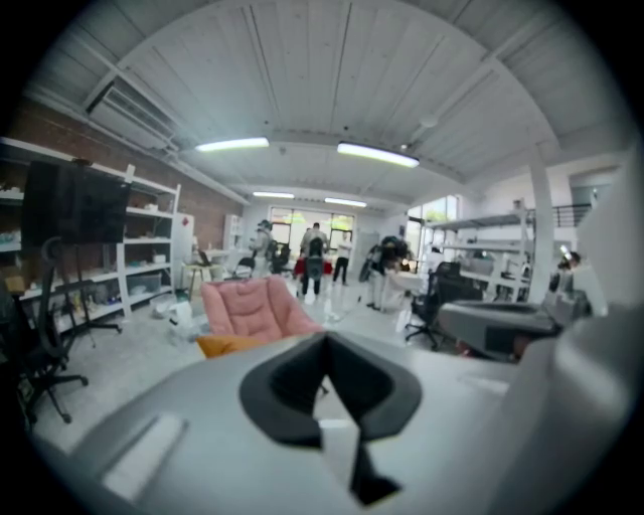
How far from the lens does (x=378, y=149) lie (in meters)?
1.69

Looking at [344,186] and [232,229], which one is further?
[232,229]

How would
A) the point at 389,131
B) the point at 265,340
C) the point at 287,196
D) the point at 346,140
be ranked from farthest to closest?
the point at 287,196 → the point at 346,140 → the point at 389,131 → the point at 265,340

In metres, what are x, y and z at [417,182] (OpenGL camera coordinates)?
(2.158, 1.743, -2.957)

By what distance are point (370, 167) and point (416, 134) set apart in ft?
4.65

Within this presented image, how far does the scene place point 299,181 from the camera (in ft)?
12.43

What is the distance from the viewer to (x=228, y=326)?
2.401 feet

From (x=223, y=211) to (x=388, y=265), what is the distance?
4980 mm

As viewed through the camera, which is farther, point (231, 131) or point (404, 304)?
point (404, 304)

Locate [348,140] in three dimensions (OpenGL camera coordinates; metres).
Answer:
(0.393, 1.834, -1.992)

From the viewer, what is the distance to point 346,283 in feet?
15.51

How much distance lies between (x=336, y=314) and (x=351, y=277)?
9.793ft

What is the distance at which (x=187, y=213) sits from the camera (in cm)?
279.1

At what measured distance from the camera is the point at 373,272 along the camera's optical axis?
273.7 centimetres

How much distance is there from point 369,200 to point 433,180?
2.00 m

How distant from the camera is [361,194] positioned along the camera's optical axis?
3895 millimetres

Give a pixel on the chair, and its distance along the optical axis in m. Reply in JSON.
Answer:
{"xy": [253, 307], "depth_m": 0.966}

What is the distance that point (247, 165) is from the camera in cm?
301.5

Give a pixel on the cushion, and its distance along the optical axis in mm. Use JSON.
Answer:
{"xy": [226, 345], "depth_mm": 434}
